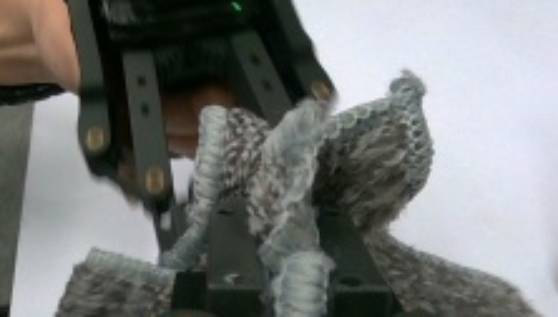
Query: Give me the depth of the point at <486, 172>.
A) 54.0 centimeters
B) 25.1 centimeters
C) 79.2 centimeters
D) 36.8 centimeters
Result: D)
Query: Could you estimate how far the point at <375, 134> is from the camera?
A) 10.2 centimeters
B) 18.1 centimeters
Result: A)
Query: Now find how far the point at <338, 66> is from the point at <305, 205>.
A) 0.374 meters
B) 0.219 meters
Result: A)
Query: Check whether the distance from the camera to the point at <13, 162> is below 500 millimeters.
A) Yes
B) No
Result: B)
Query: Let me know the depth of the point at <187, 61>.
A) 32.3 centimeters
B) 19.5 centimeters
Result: B)
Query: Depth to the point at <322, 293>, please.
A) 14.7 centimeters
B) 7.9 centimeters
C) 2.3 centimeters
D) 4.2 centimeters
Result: B)
